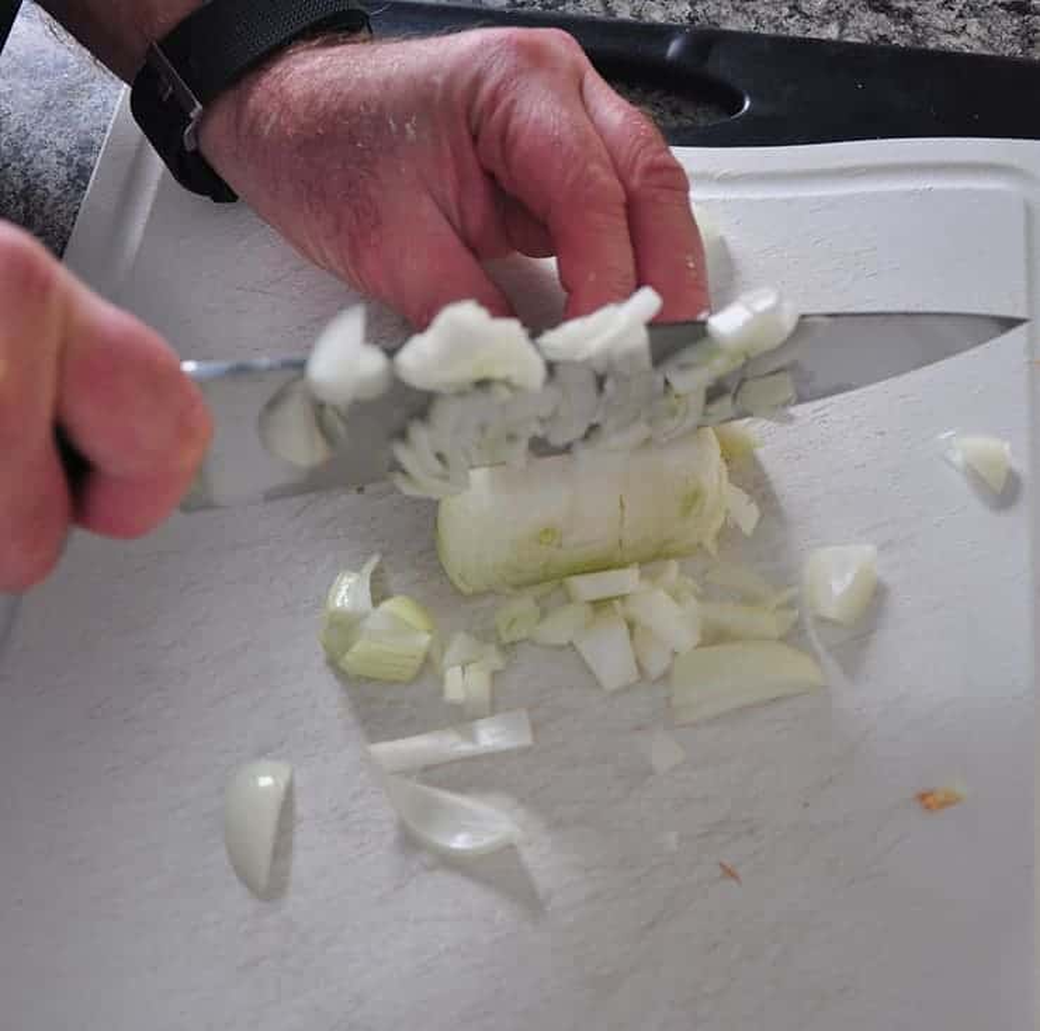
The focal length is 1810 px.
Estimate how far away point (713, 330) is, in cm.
37.6
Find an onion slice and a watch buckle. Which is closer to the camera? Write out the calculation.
Onion slice: at (456, 742), depth: about 40.6 cm
Watch buckle: at (177, 94), depth: about 46.2 cm
Comparison: 40.6 < 46.2
Closer: onion slice
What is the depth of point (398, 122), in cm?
43.0
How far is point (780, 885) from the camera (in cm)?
39.2
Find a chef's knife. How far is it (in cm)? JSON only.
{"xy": [390, 415], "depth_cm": 37.1}
